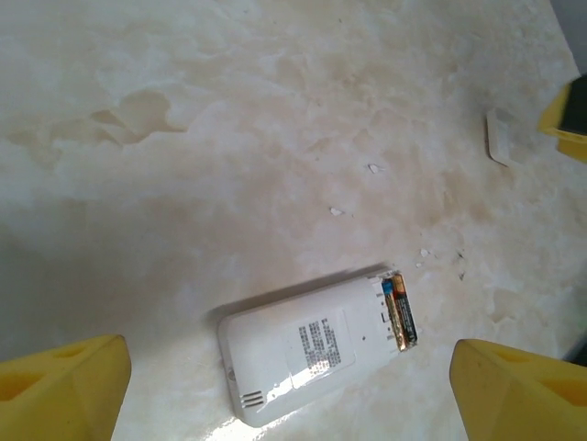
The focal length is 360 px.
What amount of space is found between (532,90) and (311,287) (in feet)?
1.25

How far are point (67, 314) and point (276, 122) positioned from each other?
0.15 meters

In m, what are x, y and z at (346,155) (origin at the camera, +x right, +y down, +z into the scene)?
(0.041, -0.047, 0.252)

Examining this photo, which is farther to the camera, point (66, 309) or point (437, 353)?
point (437, 353)

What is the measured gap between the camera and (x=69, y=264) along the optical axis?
0.16 m

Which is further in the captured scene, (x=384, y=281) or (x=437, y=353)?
(x=437, y=353)

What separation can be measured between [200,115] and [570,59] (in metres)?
0.54

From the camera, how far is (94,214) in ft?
0.55

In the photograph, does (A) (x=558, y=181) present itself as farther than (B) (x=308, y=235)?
Yes

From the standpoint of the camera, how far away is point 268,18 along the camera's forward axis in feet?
0.80

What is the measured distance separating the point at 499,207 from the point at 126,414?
1.084 ft

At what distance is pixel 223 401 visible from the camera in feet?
0.58

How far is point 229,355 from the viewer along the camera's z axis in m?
0.17

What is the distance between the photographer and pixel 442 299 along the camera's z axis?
10.50 inches

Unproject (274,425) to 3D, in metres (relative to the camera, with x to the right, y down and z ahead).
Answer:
(-0.007, 0.105, 0.187)

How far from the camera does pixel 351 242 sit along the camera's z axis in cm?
23.7

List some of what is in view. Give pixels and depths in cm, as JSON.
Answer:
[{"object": "batteries", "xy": [402, 312], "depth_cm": 22.6}, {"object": "table", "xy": [229, 138], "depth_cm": 21.1}, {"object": "remote control", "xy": [307, 357], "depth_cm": 18.5}]

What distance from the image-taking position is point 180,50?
0.21 meters
